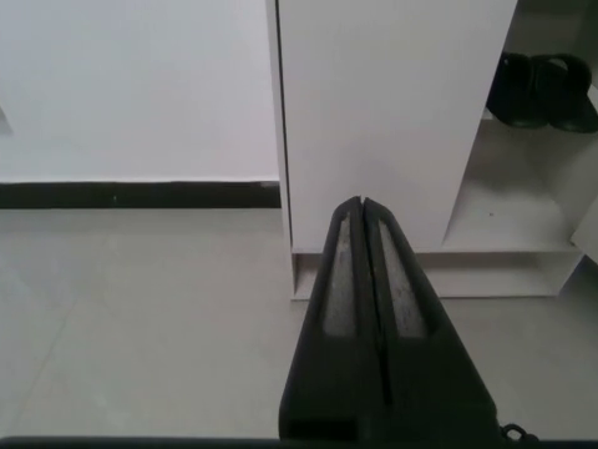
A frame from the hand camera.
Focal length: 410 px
How far away from the viewer does pixel <6, 115> sit (inches)?
Approx. 30.5 in.

What's the distance from my viewpoint to pixel <517, 362> (inches)?
Approx. 25.3 in.

Give me the depth of pixel <434, 40>. Report lengths in inches.
Approx. 15.9 in.

Tell me how far into the scene pixel <71, 218> sits, measured from the camera. Report lengths in inches.
Approx. 35.4 in.

How far back from the lens is pixel <270, 112> (inches)?
Approx. 29.8 in.

Is the distance from the camera to pixel <117, 223> smaller than the distance from the camera to pixel <330, 61>? Answer yes or no.
No.

What's the 3D distance pixel <434, 40> to pixel <71, 218> (inches)?
Approx. 31.8 in.

